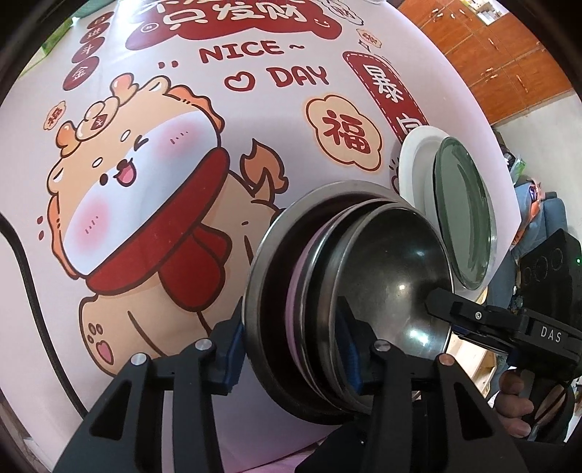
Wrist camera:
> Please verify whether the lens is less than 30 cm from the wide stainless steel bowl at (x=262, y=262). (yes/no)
yes
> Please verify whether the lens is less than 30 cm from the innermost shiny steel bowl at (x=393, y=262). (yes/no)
yes
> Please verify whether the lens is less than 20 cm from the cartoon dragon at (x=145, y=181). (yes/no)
yes
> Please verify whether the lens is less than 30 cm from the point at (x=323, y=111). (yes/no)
yes
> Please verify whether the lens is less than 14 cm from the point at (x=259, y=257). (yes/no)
yes
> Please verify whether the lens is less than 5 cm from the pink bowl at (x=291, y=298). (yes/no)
no
